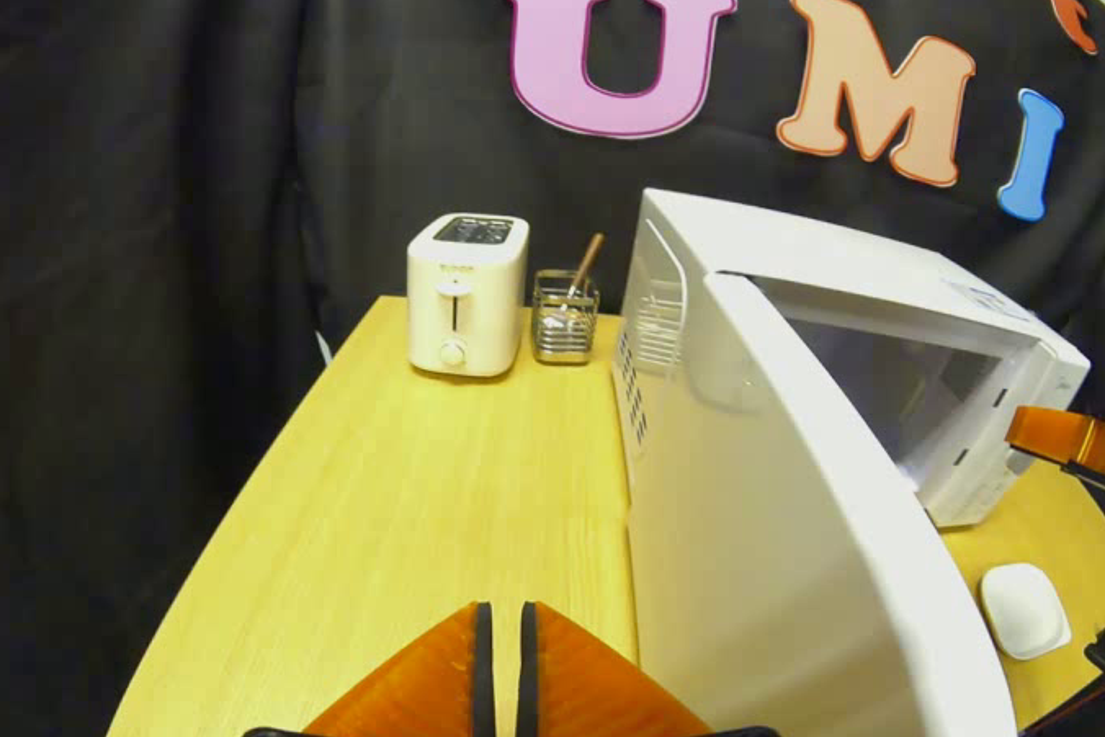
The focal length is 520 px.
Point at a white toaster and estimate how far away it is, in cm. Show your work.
Location: (466, 257)
Edge pixels: (408, 290), (522, 298)
Size in the image = sqrt((522 - 408)**2 + (298 - 290)**2) = 114 px
Actual size ~ 12.5 cm
Depth = focal length * actual size / size in the image = 520 * 12.5 / 114 = 57.0 cm
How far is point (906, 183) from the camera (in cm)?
56.7
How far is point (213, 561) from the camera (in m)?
0.335
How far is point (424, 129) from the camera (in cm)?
67.2
